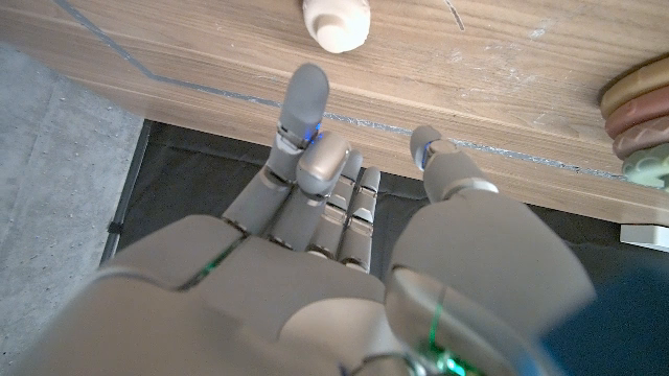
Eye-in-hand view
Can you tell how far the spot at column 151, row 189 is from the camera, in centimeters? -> 58.8 centimeters
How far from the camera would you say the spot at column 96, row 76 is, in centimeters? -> 39.4 centimeters
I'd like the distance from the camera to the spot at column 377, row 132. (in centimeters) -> 37.3 centimeters
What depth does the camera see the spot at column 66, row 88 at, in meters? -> 0.434 meters
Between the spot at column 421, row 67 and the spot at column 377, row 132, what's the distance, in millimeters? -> 158 millimeters
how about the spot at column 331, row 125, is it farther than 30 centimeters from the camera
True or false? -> true
